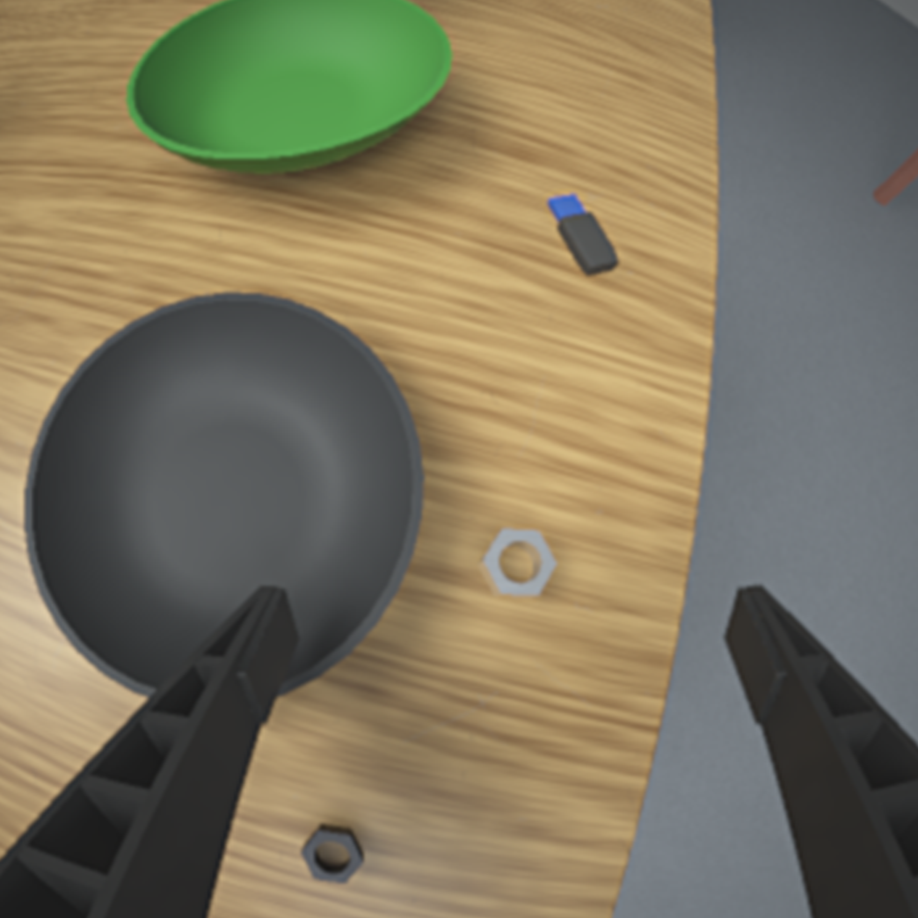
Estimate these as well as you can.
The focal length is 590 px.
**how much to move the arm left or right and up or down so it lines up with the bowl at <288, 77>**
left 10.3 cm / up 15.1 cm

**Which is closer to the gripper's fingertips, the plug at <584, 236> or the bowl at <222, 486>?**
the bowl

**How far does the nut at <531, 550> sit from the gripper fingertips?**
4.8 cm

